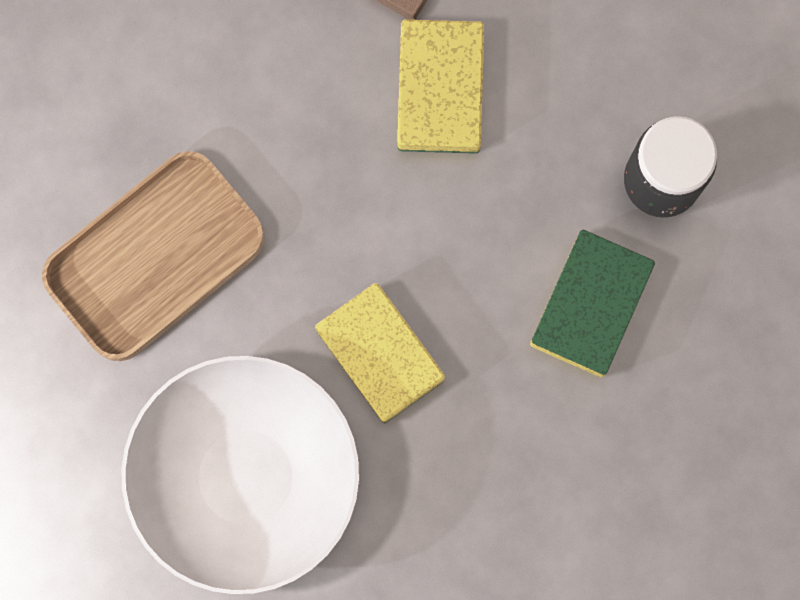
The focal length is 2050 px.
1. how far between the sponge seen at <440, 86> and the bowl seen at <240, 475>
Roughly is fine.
1 ft
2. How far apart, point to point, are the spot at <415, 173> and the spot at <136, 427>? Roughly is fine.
1 ft
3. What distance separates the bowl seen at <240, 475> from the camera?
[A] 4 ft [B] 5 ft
B
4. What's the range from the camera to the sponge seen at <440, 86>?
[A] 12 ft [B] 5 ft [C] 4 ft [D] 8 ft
B
